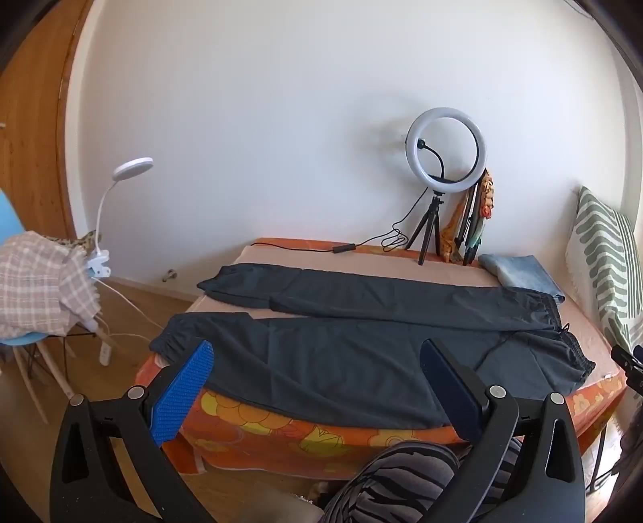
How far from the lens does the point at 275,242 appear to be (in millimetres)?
736

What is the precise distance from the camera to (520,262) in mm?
638

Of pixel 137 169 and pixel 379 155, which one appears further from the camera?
pixel 379 155

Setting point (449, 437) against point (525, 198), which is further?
point (525, 198)

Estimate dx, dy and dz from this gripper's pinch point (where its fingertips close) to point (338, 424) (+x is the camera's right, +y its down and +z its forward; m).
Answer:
(0.024, 0.147, 0.119)

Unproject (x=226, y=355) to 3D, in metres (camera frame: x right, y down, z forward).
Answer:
(-0.134, 0.126, 0.332)

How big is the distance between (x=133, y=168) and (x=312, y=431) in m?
0.48

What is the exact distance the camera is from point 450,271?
0.63 metres

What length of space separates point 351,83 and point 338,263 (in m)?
0.51

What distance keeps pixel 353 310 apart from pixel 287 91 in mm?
625

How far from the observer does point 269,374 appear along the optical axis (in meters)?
0.31

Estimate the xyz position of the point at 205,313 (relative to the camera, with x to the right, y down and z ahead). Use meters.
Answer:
(-0.205, 0.081, 0.413)

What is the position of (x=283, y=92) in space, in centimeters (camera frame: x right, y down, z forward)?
(-10.0, -51.2, 58.5)

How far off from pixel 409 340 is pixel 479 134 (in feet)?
1.82

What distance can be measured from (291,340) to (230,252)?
563 millimetres

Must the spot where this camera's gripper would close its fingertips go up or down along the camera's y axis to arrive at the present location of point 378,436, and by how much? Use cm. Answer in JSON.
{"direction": "down", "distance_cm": 16.1}

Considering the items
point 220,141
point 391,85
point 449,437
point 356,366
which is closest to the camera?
point 449,437

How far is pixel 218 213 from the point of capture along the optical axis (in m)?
0.78

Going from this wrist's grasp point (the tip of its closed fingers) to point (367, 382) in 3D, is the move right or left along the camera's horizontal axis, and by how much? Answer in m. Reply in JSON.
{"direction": "right", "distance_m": 0.066}

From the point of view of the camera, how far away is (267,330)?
0.38 meters

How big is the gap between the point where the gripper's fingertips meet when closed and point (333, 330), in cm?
27.4

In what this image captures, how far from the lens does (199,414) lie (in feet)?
0.83

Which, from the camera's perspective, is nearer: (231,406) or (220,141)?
(231,406)

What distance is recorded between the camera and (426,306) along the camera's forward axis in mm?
461

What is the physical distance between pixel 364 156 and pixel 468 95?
0.40m

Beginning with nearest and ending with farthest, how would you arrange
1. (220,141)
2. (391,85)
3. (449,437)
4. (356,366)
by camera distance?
(449,437)
(356,366)
(391,85)
(220,141)

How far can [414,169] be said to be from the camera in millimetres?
567
